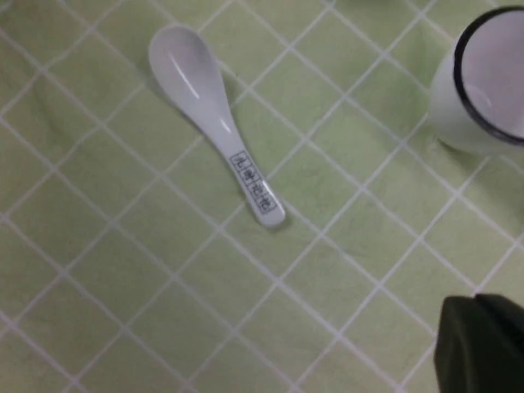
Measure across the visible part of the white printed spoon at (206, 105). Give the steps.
True size ≈ 13.4 cm
Endpoints: (162, 29), (277, 226)
Apparent size = sqrt((277 - 162)^2 + (226 - 29)^2) = 228 px
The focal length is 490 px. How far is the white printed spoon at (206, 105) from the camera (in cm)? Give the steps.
Distance from the camera = focal length * true size / apparent size = 490 * 13.4 / 228 = 28.8 cm
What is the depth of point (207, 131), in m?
0.304
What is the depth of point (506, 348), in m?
0.090
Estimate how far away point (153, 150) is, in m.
0.310
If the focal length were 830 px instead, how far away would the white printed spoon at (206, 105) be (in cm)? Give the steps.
Distance from the camera = focal length * true size / apparent size = 830 * 13.4 / 228 = 48.8 cm
